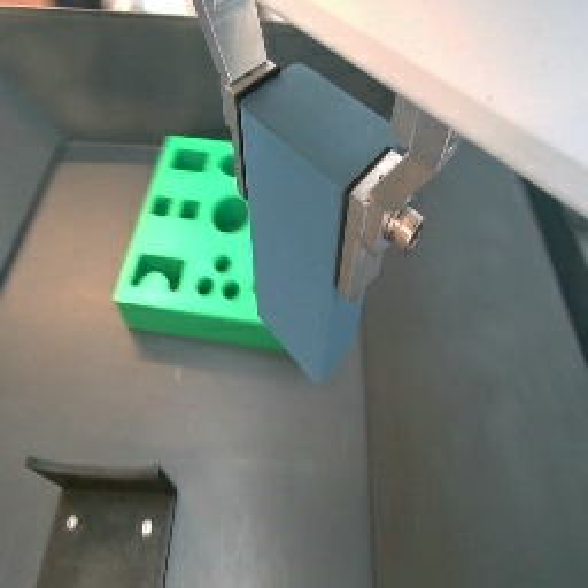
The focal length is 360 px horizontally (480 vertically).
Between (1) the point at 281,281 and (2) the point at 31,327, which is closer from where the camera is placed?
(1) the point at 281,281

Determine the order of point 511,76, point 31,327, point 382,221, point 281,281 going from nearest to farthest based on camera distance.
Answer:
point 511,76
point 382,221
point 281,281
point 31,327

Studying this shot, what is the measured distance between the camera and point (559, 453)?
27.0 centimetres

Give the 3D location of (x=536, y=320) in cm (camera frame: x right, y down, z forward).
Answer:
(21.8, 1.7, 31.1)

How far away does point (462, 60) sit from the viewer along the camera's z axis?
0.065 metres

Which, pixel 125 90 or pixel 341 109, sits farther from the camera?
pixel 125 90

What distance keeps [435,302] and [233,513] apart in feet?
0.907

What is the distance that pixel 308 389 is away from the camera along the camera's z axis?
0.435 meters

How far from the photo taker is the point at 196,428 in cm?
41.1

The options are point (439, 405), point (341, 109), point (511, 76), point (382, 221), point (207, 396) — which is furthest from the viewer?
point (207, 396)

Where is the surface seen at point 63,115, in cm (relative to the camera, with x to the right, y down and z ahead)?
(-37.0, -22.0, 58.5)

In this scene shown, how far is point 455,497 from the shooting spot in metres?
0.315

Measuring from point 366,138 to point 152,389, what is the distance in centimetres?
38.5

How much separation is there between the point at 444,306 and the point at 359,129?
306 millimetres

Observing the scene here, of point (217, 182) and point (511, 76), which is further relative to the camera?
point (217, 182)

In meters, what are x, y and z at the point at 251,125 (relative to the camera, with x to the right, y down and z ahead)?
(-0.012, -0.044, 0.124)

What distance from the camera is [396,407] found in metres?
0.389

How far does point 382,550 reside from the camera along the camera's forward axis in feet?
1.151

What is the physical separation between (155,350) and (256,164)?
0.365m

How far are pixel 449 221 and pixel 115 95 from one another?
51.3 centimetres

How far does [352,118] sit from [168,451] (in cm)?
36.4

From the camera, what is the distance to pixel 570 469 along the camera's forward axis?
0.262 metres

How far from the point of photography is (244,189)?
0.149 metres
